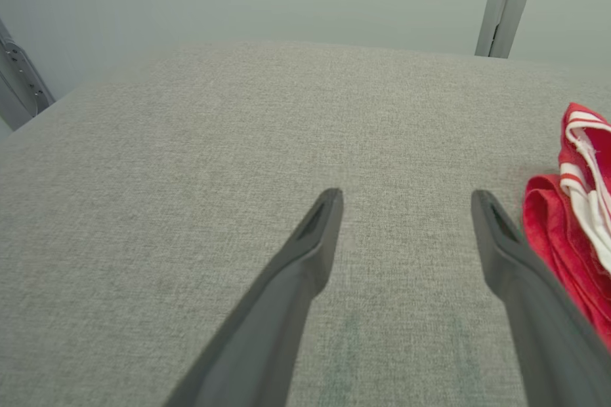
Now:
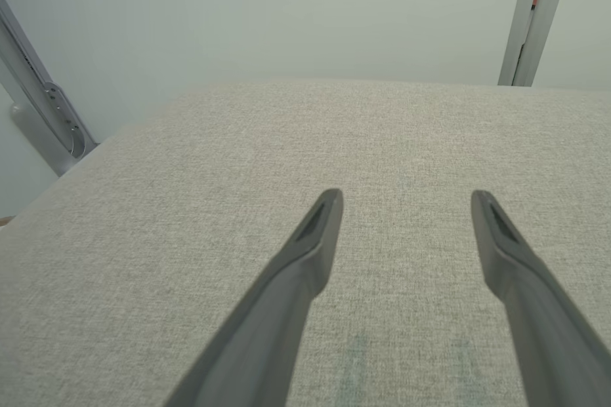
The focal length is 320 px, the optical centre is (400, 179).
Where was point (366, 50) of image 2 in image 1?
[343, 22]
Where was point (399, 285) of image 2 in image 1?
[354, 218]
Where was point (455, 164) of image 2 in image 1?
[416, 121]
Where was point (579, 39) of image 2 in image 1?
[550, 22]
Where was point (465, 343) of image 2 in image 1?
[410, 266]
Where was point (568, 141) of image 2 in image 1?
[524, 106]
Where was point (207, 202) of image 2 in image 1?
[173, 145]
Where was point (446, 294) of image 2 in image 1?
[397, 226]
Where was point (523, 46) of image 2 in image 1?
[498, 26]
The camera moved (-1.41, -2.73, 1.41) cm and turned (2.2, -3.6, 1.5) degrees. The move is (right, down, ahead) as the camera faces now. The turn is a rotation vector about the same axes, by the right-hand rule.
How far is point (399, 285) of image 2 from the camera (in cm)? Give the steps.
Same point in image 1: (354, 218)
Lens distortion: small
Without the rotation = (354, 218) rotated by (-2.2, 3.6, -1.5) degrees = (375, 231)
Parallax in y = 231 - 285 = -54 px
Pixels from centre = 231 - 179 = 52 px
Depth = (focal length × move down - pixels from centre × move ahead) / parallax = (320 × (-2.73) - 52 × 1.41) / (-54) = (-873.6 - 73.32) / (-54) = -946.92 / (-54) = 17.5 cm
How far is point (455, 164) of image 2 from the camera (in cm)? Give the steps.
Same point in image 1: (416, 121)
Lens distortion: small
Without the rotation = (416, 121) rotated by (-2.2, 3.6, -1.5) degrees = (435, 133)
Parallax in y = 133 - 164 = -31 px
Pixels from centre = 133 - 179 = -46 px
Depth = (focal length × move down - pixels from centre × move ahead) / parallax = (320 × (-2.73) - (-46) × 1.41) / (-31) = (-873.6 - (-64.86)) / (-31) = -808.74 / (-31) = 26.1 cm
